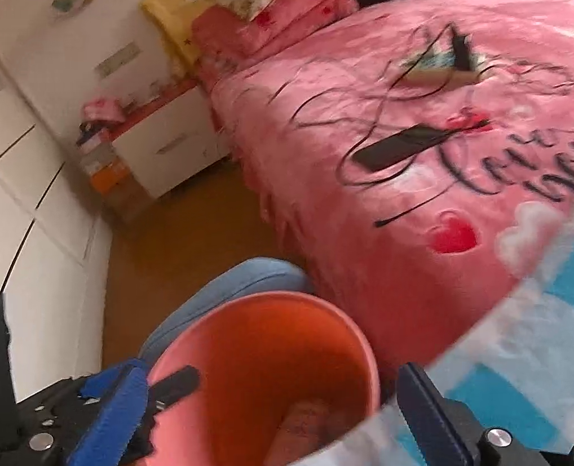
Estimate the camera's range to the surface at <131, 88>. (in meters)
1.72

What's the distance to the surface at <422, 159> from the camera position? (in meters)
0.42

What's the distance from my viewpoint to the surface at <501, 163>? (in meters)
0.37

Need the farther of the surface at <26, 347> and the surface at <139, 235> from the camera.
surface at <139, 235>

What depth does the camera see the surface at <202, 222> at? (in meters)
1.50

